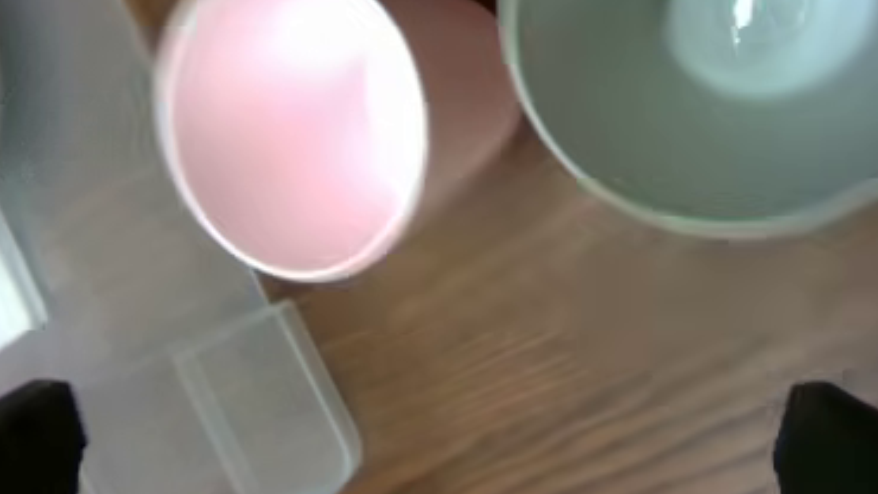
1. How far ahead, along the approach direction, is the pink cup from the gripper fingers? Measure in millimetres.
Around 141 millimetres
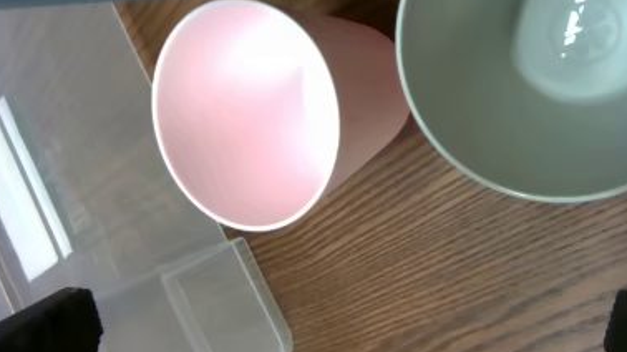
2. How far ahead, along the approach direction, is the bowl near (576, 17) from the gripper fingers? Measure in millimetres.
Around 120 millimetres
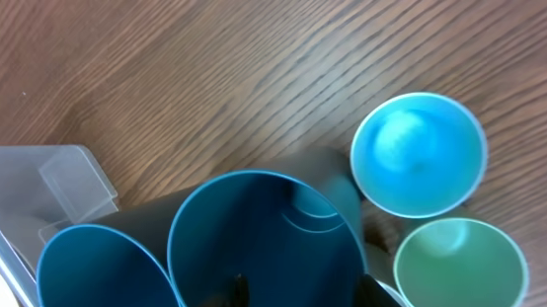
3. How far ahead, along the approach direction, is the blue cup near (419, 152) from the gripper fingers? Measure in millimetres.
Around 181 millimetres
